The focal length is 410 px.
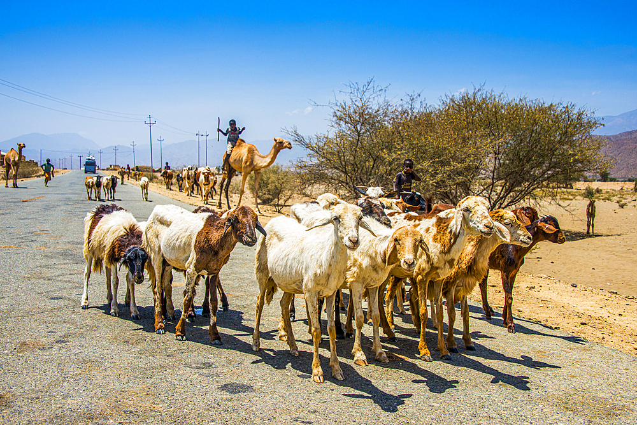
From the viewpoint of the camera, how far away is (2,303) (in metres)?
6.48

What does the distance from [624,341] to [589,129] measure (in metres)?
14.6

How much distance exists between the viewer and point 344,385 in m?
4.66

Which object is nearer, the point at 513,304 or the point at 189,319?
the point at 189,319

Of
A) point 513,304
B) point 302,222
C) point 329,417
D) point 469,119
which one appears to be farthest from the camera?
point 469,119

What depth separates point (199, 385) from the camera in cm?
440

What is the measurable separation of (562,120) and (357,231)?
58.8 ft

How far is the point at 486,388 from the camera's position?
485cm

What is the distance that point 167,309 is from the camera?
21.9ft

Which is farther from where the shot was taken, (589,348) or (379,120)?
(379,120)

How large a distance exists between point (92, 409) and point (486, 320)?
6851 mm

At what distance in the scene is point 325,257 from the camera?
16.2 feet

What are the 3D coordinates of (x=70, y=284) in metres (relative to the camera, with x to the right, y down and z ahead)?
(-4.83, 1.40, 7.95)

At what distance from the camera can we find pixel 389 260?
5520mm

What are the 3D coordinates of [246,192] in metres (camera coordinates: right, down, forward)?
(-7.70, -2.19, 43.94)

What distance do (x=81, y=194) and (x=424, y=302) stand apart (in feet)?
88.7

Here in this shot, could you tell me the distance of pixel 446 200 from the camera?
1958 cm

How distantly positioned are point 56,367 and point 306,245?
3.14m

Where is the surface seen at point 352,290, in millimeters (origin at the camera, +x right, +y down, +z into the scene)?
(466, 1063, 5594)

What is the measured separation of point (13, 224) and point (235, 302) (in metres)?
10.3

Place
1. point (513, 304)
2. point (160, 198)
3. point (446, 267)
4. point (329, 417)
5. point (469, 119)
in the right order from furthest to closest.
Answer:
1. point (160, 198)
2. point (469, 119)
3. point (513, 304)
4. point (446, 267)
5. point (329, 417)

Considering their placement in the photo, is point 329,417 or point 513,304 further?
point 513,304

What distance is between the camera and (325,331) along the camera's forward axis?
6.84 m
